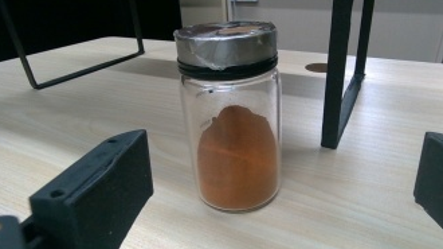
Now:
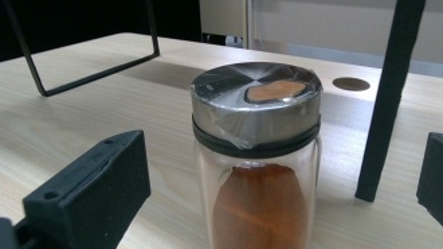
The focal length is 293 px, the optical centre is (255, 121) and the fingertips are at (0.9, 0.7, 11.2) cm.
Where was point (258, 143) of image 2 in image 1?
[227, 66]
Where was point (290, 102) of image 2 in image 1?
[249, 34]
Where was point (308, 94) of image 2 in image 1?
[264, 30]
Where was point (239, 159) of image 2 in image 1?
[215, 83]
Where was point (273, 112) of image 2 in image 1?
[237, 40]
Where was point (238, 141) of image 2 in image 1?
[212, 66]
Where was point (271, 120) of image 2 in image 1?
[236, 46]
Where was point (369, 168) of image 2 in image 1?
[329, 117]
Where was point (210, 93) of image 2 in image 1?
[190, 34]
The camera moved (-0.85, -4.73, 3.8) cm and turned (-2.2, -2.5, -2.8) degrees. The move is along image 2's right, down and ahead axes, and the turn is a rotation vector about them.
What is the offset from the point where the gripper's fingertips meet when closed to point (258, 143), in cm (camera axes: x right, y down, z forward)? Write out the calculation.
Match in image 1: (227, 66)
Lens distortion: small
Without the rotation = (227, 66) rotated by (2.2, 2.5, 2.8) degrees = (243, 53)
Disparity in y = 53 - 143 = -90 px
Pixels from centre = 53 - 121 = -68 px
Depth = (focal length * move down - pixels from centre * move ahead) / disparity = (293 * (-4.73) - (-68) * 3.8) / (-90) = (-1385.89 - (-258.4)) / (-90) = -1127.49 / (-90) = 12.5 cm
Right of the camera = (x - centre x) * depth / focal length = (258 - 255) * 12.5 / 293 = 0.1 cm
Down from the camera = (y - centre y) * depth / focal length = (143 - 121) * 12.5 / 293 = 0.9 cm
Offset = (right, down, depth) - fingertips = (0.1, 0.9, 12.5) - (0.9, 0.7, 11.2) = (-0.8, 0.2, 1.3) cm
Between the fingers? maybe
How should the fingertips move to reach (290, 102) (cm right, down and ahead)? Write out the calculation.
Match in image 1: (249, 34)
Lens distortion: small
Without the rotation = (249, 34) rotated by (2.2, 2.5, 2.8) degrees = (266, 22)
Disparity in y = 22 - 102 = -80 px
Pixels from centre = 22 - 121 = -99 px
Depth = (focal length * move down - pixels from centre * move ahead) / disparity = (293 * (-4.73) - (-99) * 3.8) / (-80) = (-1385.89 - (-376.2)) / (-80) = -1009.69 / (-80) = 12.6 cm
Right of the camera = (x - centre x) * depth / focal length = (290 - 255) * 12.6 / 293 = 1.5 cm
Down from the camera = (y - centre y) * depth / focal length = (102 - 121) * 12.6 / 293 = -0.8 cm
Offset = (right, down, depth) - fingertips = (1.5, -0.8, 12.6) - (0.9, 0.7, 11.2) = (0.6, -1.5, 1.4) cm
Between the fingers? no
